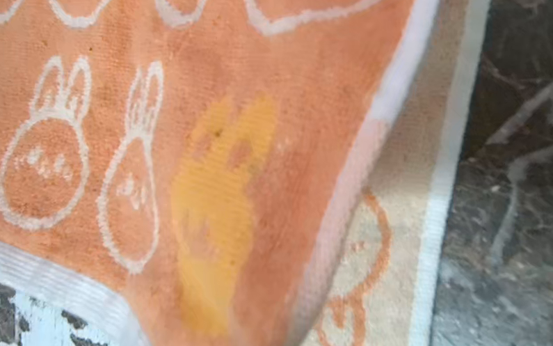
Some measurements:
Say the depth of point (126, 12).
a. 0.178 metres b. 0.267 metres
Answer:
a
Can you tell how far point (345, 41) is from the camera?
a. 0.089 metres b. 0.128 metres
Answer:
b
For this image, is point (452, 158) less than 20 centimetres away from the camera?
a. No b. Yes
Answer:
b
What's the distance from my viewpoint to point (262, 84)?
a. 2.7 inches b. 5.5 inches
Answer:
b
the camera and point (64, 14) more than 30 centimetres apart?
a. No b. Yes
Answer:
a
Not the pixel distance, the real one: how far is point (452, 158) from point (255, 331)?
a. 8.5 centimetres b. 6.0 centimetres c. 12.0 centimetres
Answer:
a
